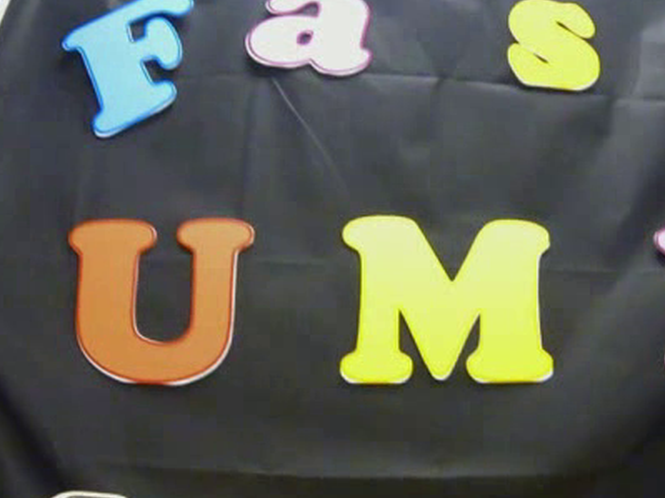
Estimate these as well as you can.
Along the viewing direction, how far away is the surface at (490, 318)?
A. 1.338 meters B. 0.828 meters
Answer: B.
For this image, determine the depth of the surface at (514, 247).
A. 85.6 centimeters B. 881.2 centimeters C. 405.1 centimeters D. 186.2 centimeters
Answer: A.
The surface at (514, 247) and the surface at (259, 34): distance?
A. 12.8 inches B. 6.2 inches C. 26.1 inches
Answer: C.
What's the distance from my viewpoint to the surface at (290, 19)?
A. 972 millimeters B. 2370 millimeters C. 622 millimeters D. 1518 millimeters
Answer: A.
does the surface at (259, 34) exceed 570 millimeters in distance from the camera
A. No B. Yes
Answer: B.
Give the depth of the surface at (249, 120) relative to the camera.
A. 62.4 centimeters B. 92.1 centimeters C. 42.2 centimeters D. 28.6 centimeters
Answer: B.
